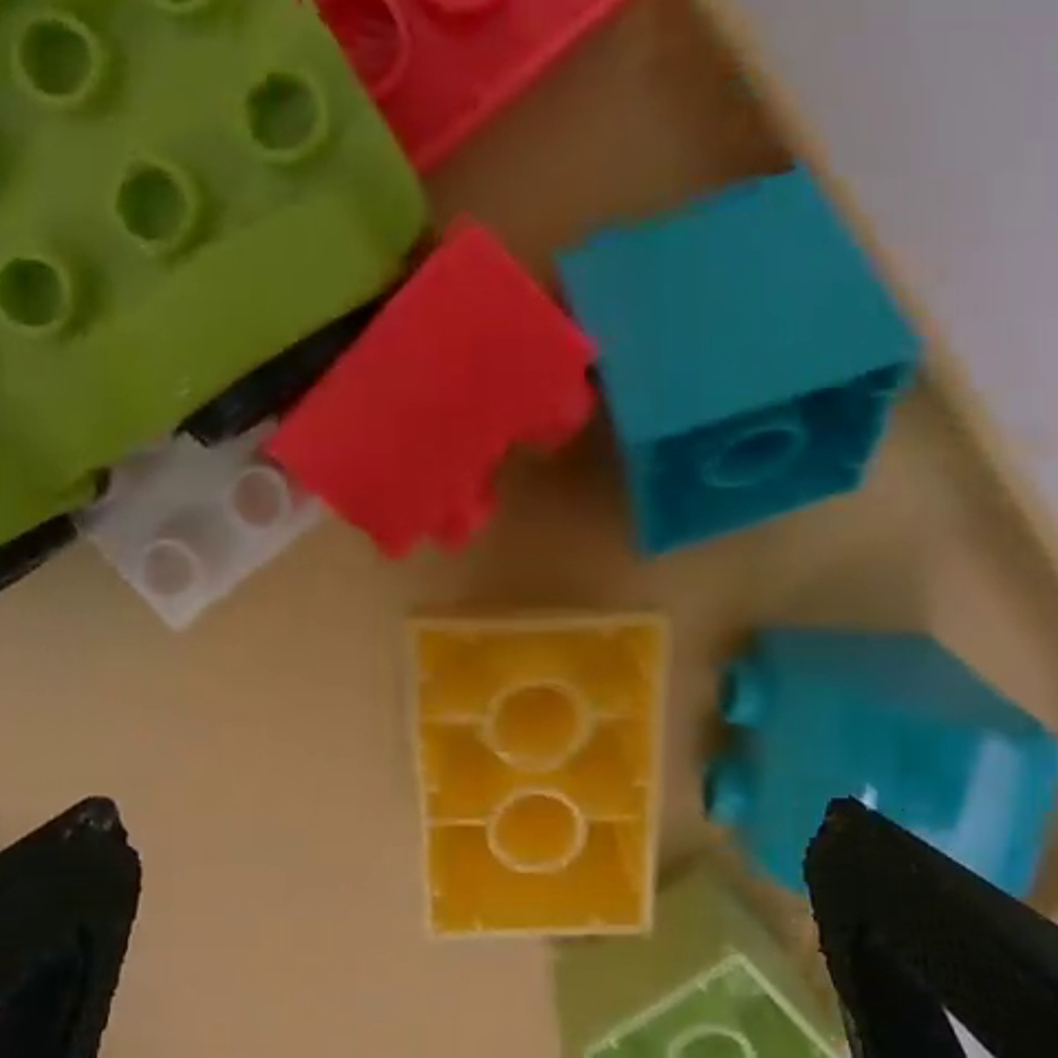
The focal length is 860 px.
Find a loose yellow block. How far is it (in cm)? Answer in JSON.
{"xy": [536, 765], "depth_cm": 11.4}
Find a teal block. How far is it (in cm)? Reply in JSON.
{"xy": [895, 750], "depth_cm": 10.9}
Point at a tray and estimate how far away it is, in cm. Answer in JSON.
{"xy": [245, 772], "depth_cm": 13.9}
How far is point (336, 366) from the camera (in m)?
0.09
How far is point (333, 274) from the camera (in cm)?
8.6
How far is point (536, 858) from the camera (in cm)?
11.8
